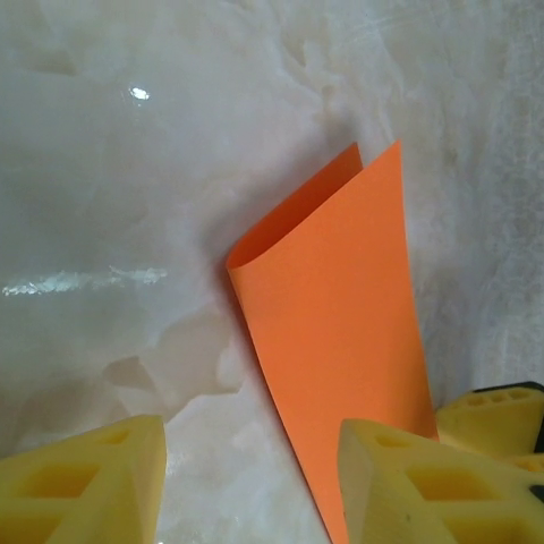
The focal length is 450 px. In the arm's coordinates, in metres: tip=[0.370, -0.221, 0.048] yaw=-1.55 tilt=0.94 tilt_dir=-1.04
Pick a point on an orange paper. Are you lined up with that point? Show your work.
Orange paper: at (320, 272)
Spot straight below the gripper: (158, 405)
Offset right in the picture: about 0.068 m
Offset up in the picture: about 0.033 m
Picture right, in the arm's axes = (cos(yaw), sin(yaw)) = (cos(-1.55), sin(-1.55)) = (0.021, -1.000)
Picture up, in the arm's axes = (-sin(yaw), cos(yaw)) = (1.000, 0.021)
Move = offset right * picture right + offset up * picture up = 0.068 * (0.021, -1.000) + 0.033 * (1.000, 0.021) = (0.034, -0.067) m
Target = tip + move = (0.370, -0.221) + (0.034, -0.067) = (0.404, -0.288) m
Distance to move = sqrt(0.034^2 + (-0.067)^2) = 0.075 m
Lined up (within 0.02 m)? 0.075 >= 0.02, so no
